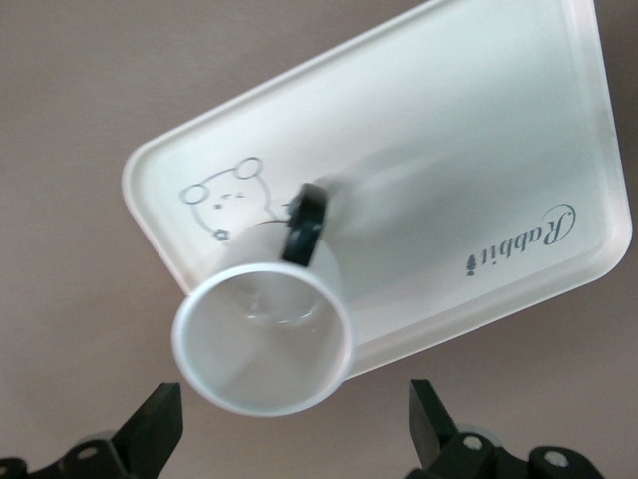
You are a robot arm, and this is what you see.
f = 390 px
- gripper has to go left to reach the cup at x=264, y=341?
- Yes
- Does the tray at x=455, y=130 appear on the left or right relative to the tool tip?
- Right
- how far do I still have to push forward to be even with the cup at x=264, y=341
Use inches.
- 4.3 in
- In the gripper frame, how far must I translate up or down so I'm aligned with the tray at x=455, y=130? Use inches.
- 5.0 in up
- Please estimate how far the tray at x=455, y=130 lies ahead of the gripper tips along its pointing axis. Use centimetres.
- 9.8 cm
